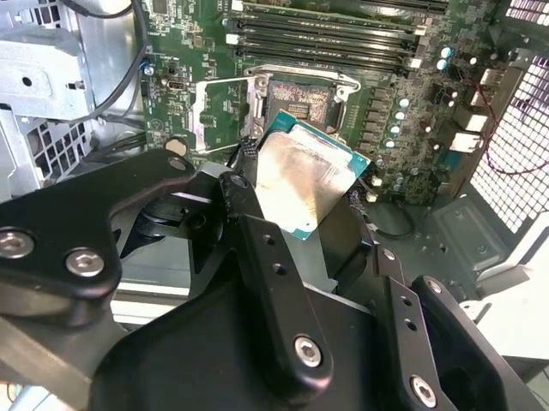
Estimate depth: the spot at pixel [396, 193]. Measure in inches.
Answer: 14.3
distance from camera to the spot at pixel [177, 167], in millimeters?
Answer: 102
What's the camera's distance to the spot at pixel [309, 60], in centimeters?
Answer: 28.6
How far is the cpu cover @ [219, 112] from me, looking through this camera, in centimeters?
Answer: 31.6
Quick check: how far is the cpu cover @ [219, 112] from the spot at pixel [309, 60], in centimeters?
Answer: 9.3
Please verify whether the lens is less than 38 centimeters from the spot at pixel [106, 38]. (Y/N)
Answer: Y.
